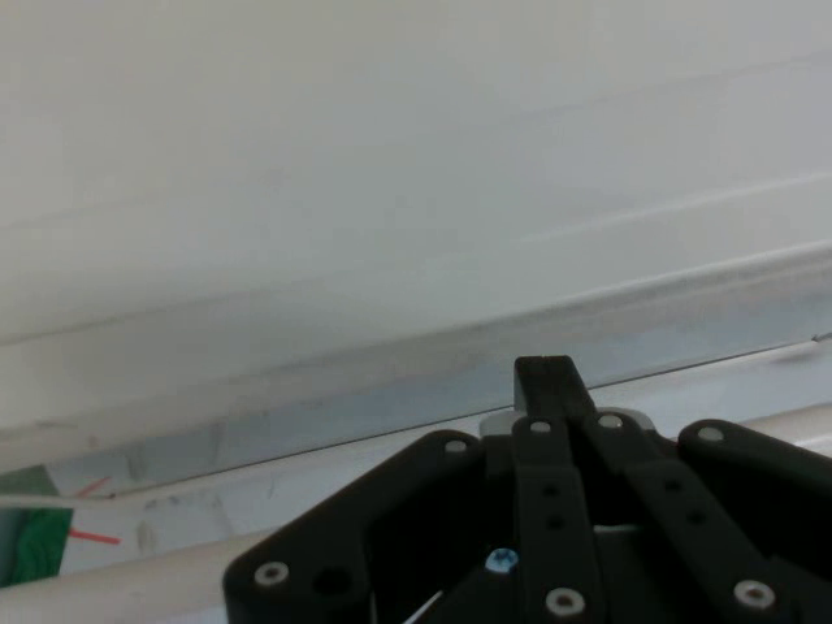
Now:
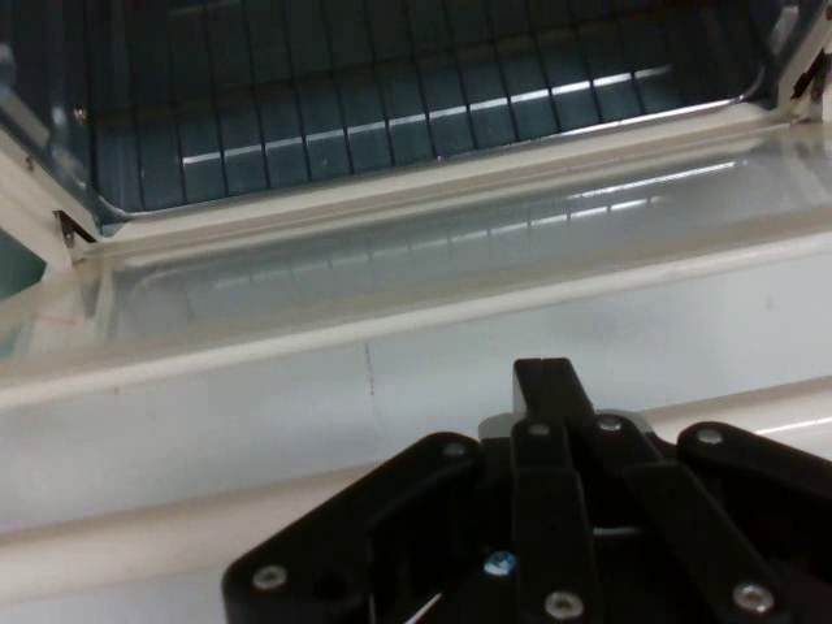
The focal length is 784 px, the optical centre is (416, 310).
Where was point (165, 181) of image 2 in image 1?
hidden
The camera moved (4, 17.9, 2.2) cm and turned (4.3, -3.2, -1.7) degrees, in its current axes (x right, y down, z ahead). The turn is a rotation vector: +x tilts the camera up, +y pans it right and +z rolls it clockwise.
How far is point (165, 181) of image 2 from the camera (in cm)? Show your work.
In image 1: hidden, so can't triangulate
Estimated depth ≈ 49.0 cm
